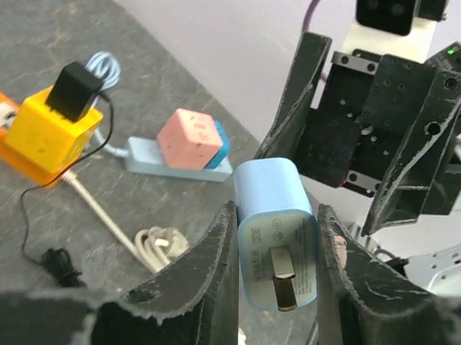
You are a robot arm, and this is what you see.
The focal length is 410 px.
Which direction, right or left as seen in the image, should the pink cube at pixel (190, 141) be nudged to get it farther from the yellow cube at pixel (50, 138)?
right
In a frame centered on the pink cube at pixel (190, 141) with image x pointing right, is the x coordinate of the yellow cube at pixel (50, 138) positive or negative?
negative
